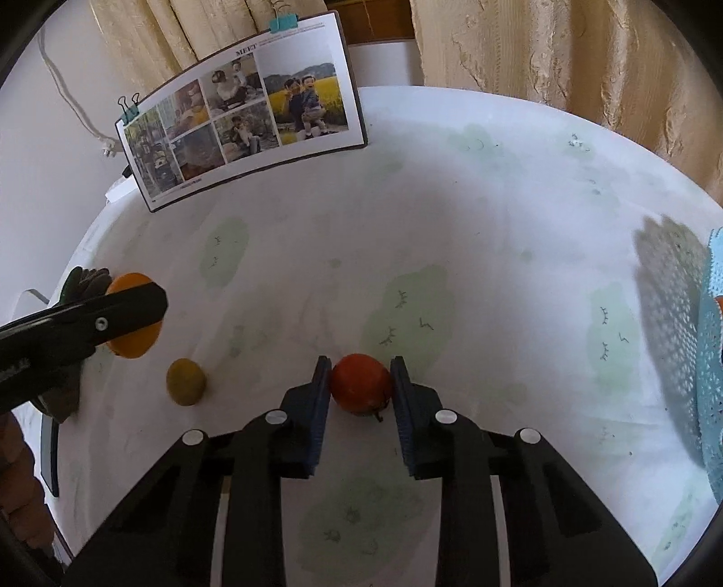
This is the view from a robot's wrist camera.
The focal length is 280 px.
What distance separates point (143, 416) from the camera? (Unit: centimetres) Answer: The z-distance from the camera to point (143, 416) is 14.1 cm.
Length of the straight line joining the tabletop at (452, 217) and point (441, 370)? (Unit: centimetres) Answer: The tabletop at (452, 217) and point (441, 370) are 10.0 cm apart.
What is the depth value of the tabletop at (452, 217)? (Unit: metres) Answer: Measured from the camera, the tabletop at (452, 217) is 0.170 m away.
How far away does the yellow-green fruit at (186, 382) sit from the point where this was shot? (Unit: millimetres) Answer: The depth of the yellow-green fruit at (186, 382) is 130 mm.
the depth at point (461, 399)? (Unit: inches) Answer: The estimated depth of point (461, 399) from the camera is 4.6 in.
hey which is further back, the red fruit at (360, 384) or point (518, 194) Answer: Comparing the red fruit at (360, 384) with point (518, 194), the object at greater depth is point (518, 194).
